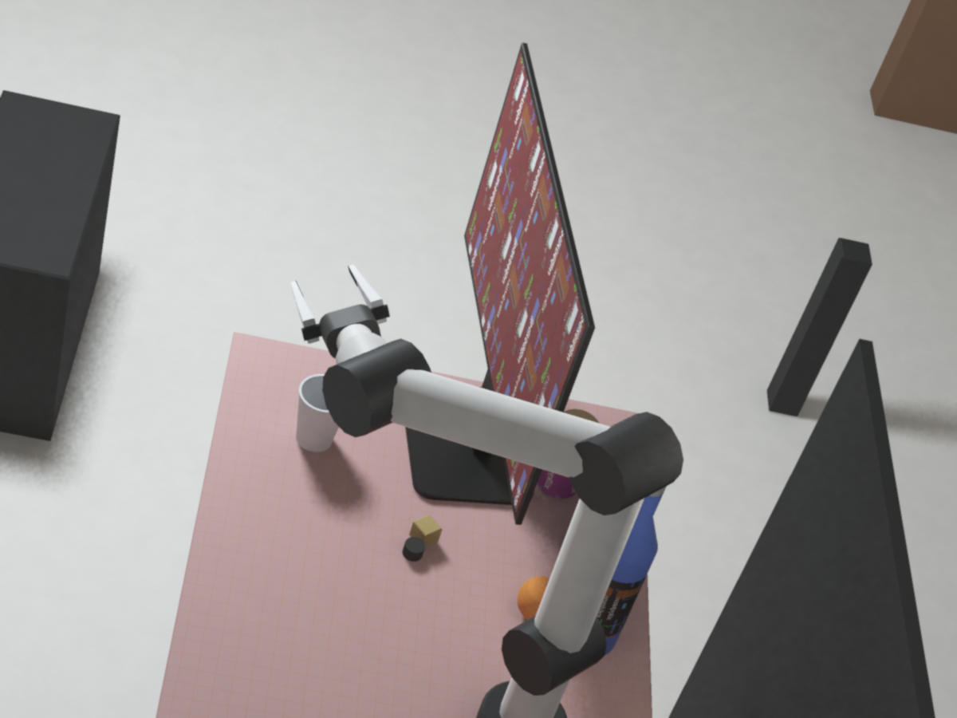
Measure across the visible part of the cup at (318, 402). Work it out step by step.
Actual size ≈ 10.5 cm
Edge pixels: (315, 452), (321, 374)
Apparent size = √((321 - 315)² + (452 - 374)²) = 78 px
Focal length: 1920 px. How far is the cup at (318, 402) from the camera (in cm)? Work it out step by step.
Depth = focal length · actual size / apparent size = 1920 · 10.5 / 78 = 258.5 cm
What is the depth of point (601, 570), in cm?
210.1
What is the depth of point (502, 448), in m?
2.042
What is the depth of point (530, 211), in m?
2.440
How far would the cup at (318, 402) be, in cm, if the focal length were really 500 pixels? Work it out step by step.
Depth = focal length · actual size / apparent size = 500 · 10.5 / 78 = 67.3 cm
